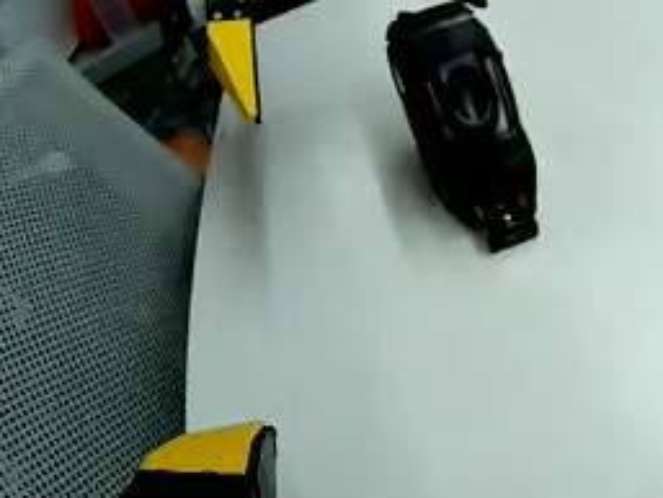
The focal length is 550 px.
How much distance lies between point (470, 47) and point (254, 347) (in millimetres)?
164

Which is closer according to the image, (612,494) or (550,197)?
(612,494)

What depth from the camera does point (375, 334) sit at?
0.737 feet

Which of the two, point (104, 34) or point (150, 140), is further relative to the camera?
point (104, 34)

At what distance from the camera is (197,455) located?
0.334ft

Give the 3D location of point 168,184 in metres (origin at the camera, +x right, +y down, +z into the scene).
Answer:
(-0.117, -0.040, 0.375)

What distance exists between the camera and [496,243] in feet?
0.74

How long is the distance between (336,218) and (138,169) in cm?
15.6

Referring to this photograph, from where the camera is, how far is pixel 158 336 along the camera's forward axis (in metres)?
0.30

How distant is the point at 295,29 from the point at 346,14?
0.06 metres

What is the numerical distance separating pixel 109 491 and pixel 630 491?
0.22 metres

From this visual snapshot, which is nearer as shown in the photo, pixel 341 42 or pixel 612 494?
pixel 612 494

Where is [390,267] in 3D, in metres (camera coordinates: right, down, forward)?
(0.027, 0.008, 0.248)

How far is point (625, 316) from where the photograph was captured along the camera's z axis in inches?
7.10

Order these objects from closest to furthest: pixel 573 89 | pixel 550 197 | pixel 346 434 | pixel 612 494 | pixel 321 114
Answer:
1. pixel 612 494
2. pixel 346 434
3. pixel 550 197
4. pixel 573 89
5. pixel 321 114

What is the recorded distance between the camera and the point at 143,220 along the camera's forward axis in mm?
341

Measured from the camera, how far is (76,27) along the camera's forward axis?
1.19m

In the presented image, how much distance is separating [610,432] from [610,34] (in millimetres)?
278

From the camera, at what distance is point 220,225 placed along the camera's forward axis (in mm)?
332

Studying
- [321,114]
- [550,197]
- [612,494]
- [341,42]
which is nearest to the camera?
[612,494]

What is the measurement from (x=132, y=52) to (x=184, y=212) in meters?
0.91

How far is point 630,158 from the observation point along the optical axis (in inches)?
9.14

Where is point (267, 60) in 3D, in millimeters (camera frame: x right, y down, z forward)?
(-68, -173, 499)
